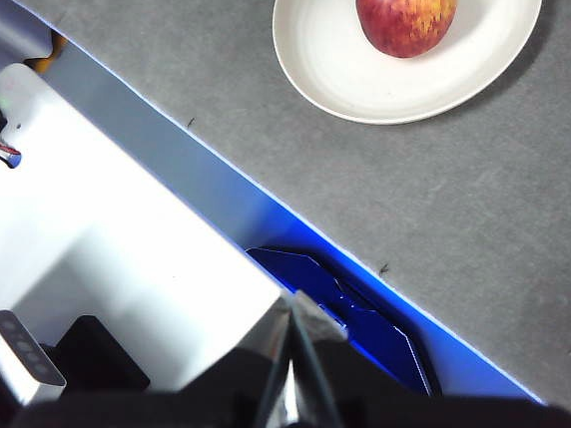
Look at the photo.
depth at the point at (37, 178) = 45 centimetres
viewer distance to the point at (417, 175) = 33 centimetres
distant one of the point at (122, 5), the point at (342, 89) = The point at (122, 5)
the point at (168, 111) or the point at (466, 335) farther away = The point at (168, 111)
